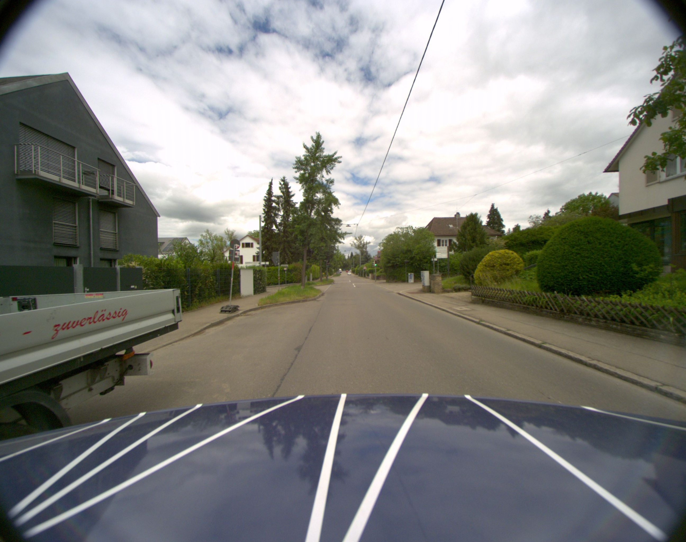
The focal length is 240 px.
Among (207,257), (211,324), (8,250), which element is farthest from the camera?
(207,257)

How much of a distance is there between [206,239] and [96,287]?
5446 centimetres

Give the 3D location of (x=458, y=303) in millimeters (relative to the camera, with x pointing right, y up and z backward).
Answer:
(5254, -1388, -11055)

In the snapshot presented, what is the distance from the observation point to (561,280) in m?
7.10

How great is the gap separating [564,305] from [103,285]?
1190 centimetres

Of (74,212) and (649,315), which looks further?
(74,212)

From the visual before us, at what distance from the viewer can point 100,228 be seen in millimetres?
13521

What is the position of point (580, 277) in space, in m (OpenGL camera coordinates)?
(6.56, -0.10, -6.69)

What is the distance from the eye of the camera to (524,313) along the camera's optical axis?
785cm

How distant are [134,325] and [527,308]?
381 inches

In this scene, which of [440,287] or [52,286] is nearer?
[52,286]

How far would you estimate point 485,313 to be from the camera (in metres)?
8.61

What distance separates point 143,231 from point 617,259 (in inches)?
906

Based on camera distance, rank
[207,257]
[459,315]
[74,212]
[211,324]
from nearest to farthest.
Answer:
[211,324] → [459,315] → [74,212] → [207,257]

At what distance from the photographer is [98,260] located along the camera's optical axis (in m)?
13.3

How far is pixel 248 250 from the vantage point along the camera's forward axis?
4662cm

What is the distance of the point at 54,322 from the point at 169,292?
20.0 ft

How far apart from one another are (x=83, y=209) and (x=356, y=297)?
50.4 ft

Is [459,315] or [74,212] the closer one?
[459,315]

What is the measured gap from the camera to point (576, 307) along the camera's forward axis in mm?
6106

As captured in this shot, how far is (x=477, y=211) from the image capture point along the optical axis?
3026 centimetres

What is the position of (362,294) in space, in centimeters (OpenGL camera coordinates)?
(125, -148, -1697)

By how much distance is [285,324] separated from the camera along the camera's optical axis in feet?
26.5
